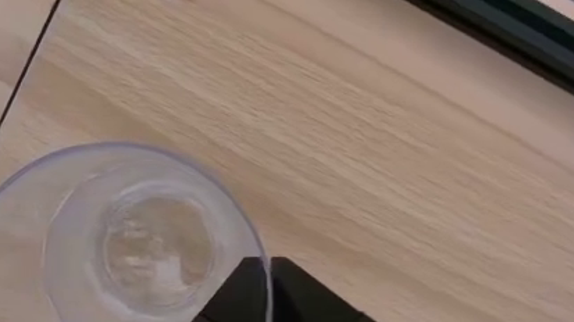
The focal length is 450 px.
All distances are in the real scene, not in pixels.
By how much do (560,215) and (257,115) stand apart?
0.160 meters

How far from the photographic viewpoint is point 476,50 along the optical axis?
240mm

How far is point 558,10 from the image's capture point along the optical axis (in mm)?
251

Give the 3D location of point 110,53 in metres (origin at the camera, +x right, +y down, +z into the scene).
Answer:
(-0.079, -0.048, 0.197)

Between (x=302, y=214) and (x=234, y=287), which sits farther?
(x=302, y=214)

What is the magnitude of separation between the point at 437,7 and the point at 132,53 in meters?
0.153

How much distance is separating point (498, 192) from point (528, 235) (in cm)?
2.7

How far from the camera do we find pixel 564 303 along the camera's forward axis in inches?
9.21

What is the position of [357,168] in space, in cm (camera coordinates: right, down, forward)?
(3.2, 0.4, 21.8)

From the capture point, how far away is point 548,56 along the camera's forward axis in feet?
0.804

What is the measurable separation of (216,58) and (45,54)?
7.8 centimetres

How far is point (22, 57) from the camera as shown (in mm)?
229

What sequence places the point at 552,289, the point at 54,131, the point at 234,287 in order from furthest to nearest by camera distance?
1. the point at 552,289
2. the point at 54,131
3. the point at 234,287

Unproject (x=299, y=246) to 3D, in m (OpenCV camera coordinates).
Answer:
(0.005, 0.039, 0.206)

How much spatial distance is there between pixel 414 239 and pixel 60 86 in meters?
0.179

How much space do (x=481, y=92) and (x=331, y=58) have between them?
78 millimetres

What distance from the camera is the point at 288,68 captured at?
21.5 cm

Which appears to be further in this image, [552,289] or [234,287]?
[552,289]

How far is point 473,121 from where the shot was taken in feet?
0.774

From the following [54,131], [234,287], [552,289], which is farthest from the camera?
[552,289]

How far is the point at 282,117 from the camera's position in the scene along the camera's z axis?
21.1 cm

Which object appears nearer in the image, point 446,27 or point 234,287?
point 234,287

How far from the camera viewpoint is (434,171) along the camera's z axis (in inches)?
8.98
